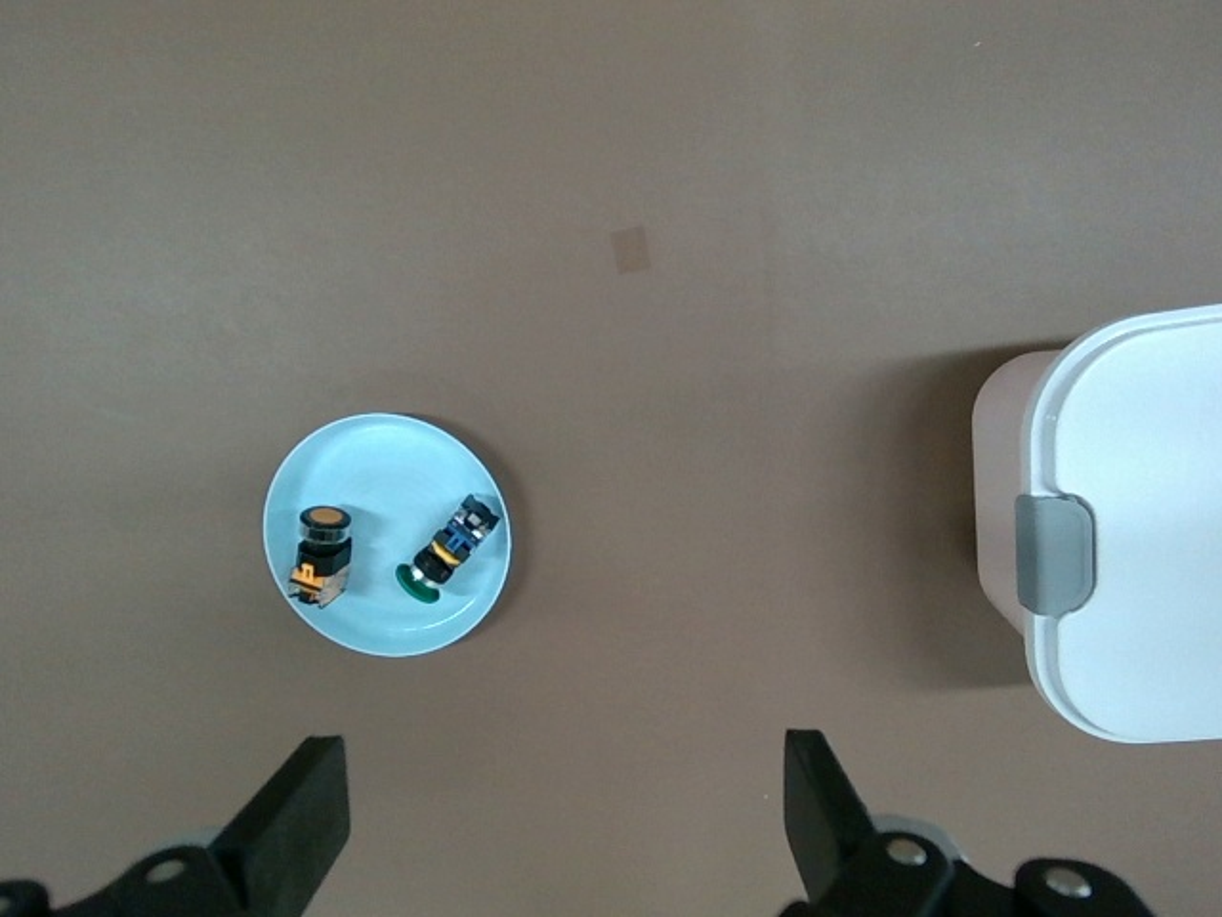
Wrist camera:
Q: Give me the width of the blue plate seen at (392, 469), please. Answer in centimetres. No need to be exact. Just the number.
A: 19
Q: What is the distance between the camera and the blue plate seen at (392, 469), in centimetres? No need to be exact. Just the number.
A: 55
